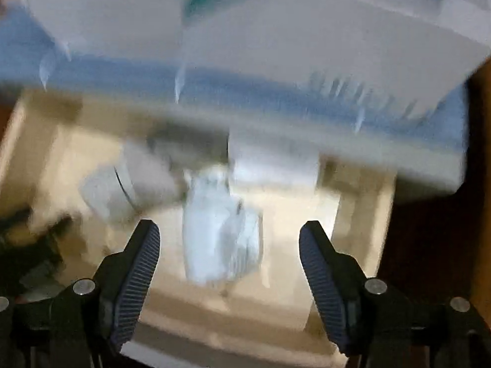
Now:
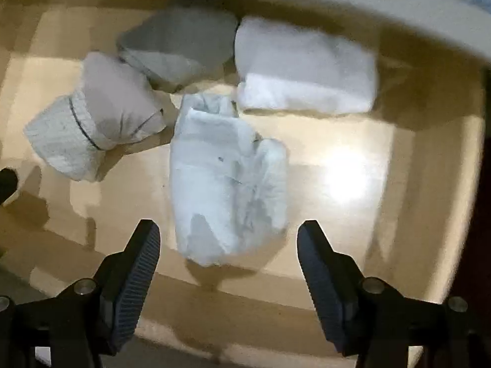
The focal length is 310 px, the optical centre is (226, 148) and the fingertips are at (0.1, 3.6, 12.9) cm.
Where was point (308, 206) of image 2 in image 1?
[276, 250]
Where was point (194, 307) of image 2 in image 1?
[198, 313]
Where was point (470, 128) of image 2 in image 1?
[383, 197]
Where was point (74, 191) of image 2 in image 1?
[110, 233]
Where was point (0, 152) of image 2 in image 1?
[48, 199]
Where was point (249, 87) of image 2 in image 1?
[237, 167]
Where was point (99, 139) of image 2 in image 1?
[135, 200]
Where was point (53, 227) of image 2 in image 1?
[89, 258]
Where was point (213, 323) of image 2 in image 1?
[211, 321]
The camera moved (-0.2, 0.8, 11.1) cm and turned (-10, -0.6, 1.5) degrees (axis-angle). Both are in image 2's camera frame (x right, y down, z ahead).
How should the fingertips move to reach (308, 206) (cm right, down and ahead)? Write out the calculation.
Same point in image 1: (276, 250)
Lens distortion: small
Corrected for the turn = (276, 250) rotated by (10, 0.6, -1.5) degrees = (279, 192)
Shift in x = 279 - 308 = -29 px
Pixels from centre = 279 - 226 = 53 px
Depth = (focal length · move right - pixels from centre · move ahead) / shift = (310 · (-0.2) - 53 · 11.1) / (-29) = (-62 - 588.3) / (-29) = -650.3 / (-29) = 22.4 cm
Right of the camera ≈ 6.2 cm
Down from the camera ≈ 4.3 cm
From the fingertips = (right, down, depth) - fingertips = (6.2, 4.3, 22.4) - (0.1, 3.6, 12.9) = (6.1, 0.7, 9.5) cm
Between the fingers? no
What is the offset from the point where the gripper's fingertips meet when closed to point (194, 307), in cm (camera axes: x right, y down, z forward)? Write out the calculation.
Same point in image 1: (198, 313)
Lens distortion: too large to triangulate
Depth by eye ≈ 17.8 cm
Right of the camera ≈ -2.0 cm
Down from the camera ≈ 10.1 cm
From the fingertips = (right, down, depth) - fingertips = (-2.0, 10.1, 17.8) - (0.1, 3.6, 12.9) = (-2.1, 6.5, 4.9) cm
Between the fingers? no
